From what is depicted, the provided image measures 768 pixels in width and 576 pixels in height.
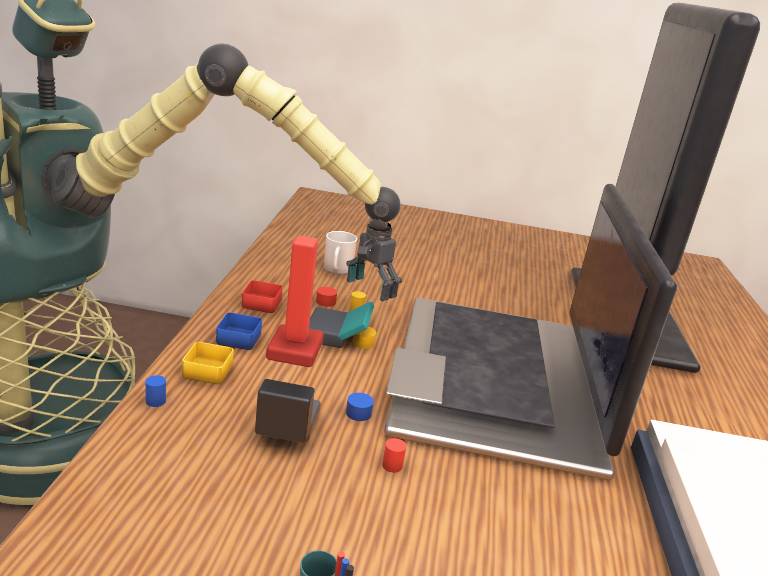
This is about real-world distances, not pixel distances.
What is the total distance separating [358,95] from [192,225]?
0.935 meters

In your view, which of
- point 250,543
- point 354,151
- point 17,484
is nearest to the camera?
point 250,543

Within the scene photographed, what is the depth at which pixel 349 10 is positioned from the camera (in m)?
2.642

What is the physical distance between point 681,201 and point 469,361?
632mm

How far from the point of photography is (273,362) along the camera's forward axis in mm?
1641

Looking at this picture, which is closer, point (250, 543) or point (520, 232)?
point (250, 543)

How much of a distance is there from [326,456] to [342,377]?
0.287 m

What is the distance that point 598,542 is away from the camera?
1252 mm

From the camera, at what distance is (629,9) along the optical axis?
2525mm

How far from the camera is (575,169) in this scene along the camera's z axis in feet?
9.116

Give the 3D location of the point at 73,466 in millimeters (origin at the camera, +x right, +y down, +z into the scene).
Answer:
(-548, 315, 1244)

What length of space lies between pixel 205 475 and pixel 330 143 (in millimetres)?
795

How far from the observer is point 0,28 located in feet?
9.288

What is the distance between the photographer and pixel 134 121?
168.2 cm

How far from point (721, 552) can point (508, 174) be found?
1927 mm

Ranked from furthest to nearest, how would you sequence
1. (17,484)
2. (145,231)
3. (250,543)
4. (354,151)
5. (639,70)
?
(145,231) → (354,151) → (639,70) → (17,484) → (250,543)

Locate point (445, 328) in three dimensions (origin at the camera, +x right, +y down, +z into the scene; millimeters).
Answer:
(157, 103, 1800)

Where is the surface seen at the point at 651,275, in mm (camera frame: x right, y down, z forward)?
(495, -23, 1305)

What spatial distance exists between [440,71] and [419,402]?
5.207ft

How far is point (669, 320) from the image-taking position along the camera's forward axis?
6.858ft

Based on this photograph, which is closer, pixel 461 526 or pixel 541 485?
pixel 461 526

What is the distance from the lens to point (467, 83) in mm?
2696

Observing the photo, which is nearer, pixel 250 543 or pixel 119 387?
pixel 250 543
